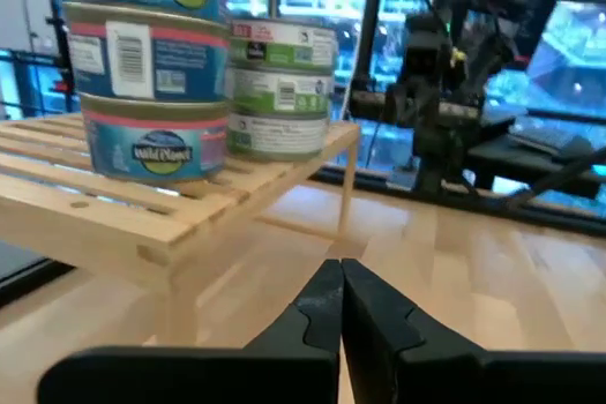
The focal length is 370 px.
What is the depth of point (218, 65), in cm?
20.7
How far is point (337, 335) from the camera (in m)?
0.064
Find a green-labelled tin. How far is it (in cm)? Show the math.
Pixel: (268, 91)
Endpoints: (276, 113), (280, 71)
Size in the image = √((280 − 276)² + (113 − 71)²) = 42 px
True size ≈ 2.8 cm
Depth = focal length × true size / size in the image = 370 × 2.8 / 42 = 24.7 cm
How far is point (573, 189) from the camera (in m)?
0.832
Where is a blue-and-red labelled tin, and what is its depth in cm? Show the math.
Pixel: (149, 55)
Endpoints: (71, 49), (225, 59)
Size in the image = √((225 − 71)² + (59 − 49)²) = 154 px
True size ≈ 7.6 cm
Depth = focal length × true size / size in the image = 370 × 7.6 / 154 = 18.3 cm
